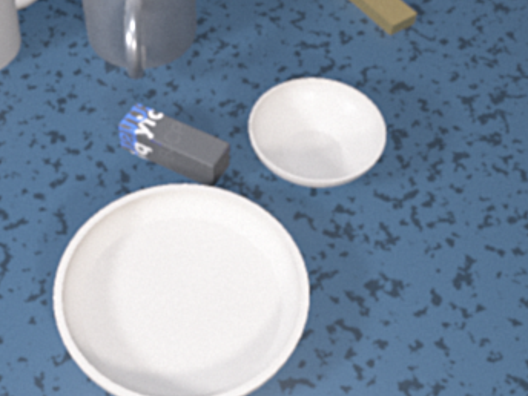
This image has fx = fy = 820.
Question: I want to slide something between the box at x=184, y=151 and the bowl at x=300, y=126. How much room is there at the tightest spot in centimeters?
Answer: 1.3 centimetres.

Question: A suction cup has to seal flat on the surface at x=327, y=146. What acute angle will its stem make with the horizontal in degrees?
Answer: 90°.

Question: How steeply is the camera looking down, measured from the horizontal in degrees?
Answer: 54°.

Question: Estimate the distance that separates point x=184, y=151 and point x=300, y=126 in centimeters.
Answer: 8.3 centimetres.

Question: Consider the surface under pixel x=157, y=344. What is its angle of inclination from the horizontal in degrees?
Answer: 0°.

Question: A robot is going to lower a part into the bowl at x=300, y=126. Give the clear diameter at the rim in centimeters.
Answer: 7.9 centimetres.

